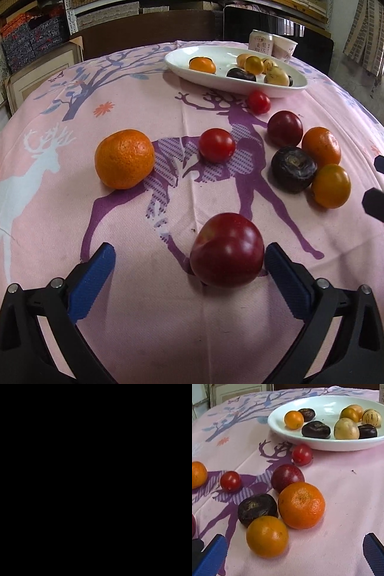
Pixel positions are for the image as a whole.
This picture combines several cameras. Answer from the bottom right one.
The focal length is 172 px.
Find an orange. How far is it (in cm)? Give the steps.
Pixel: (267, 536)
Opposite edges: (263, 516), (271, 558)
Size in pixels = √((271 − 263)² + (558 − 516)²) = 43 px
Actual size ≈ 3.7 cm
Distance = focal length × actual size ÷ size in pixels = 172 × 3.7 ÷ 43 = 14.8 cm
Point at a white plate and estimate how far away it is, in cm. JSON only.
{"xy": [331, 404], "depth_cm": 39.0}
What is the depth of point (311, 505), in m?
0.151
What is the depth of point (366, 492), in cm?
19.3
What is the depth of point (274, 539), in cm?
13.5
